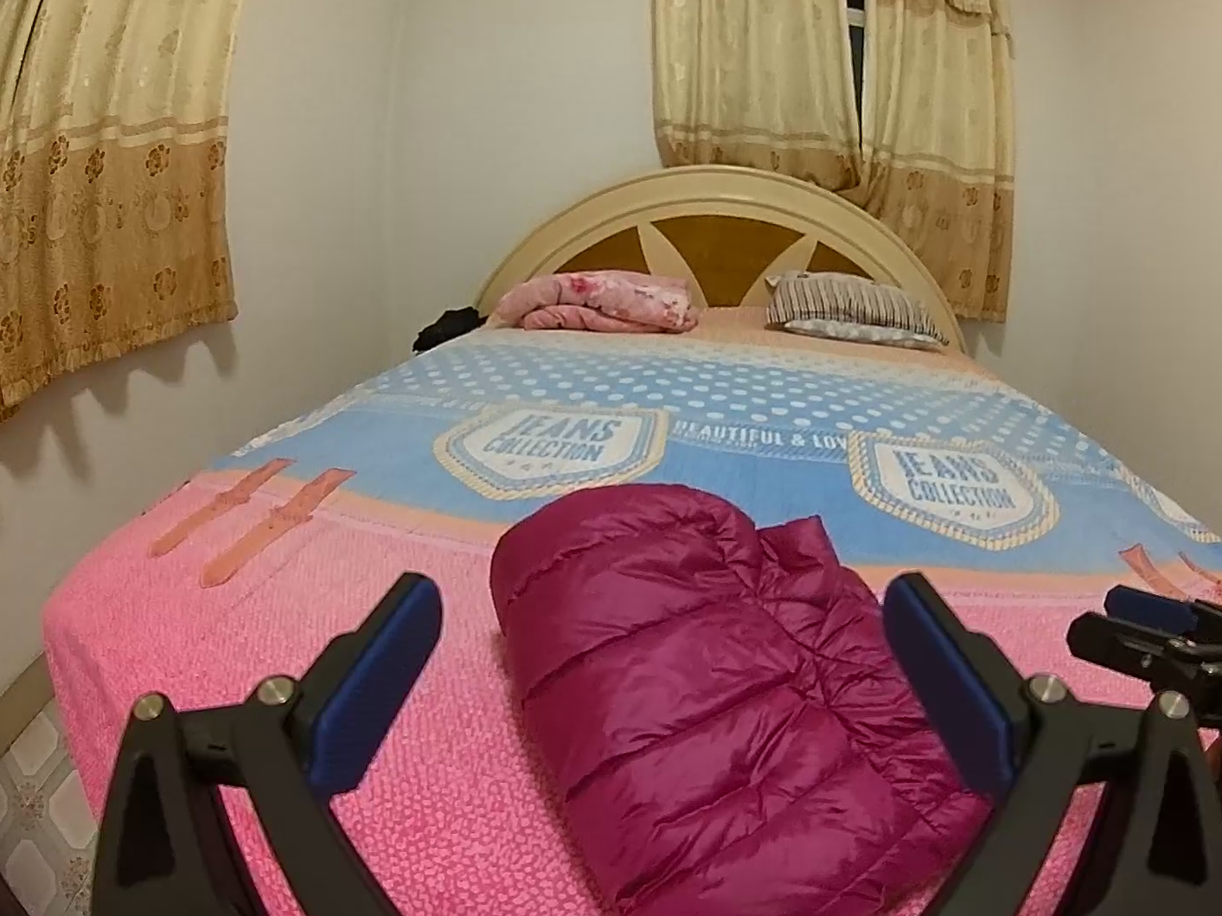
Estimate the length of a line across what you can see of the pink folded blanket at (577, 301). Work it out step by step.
Actual span ≈ 56.9 cm
Edge pixels: (500, 300), (694, 303)
Apparent span = √((694 − 500)² + (303 − 300)²) = 194 px
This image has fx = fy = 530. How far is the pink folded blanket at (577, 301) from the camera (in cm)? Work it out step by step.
Distance = focal length × actual span / apparent span = 530 × 56.9 / 194 = 155.4 cm
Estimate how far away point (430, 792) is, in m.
0.239
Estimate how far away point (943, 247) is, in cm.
174.7
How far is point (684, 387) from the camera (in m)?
1.004
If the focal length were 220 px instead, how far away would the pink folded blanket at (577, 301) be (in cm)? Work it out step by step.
Distance = focal length × actual span / apparent span = 220 × 56.9 / 194 = 64.5 cm
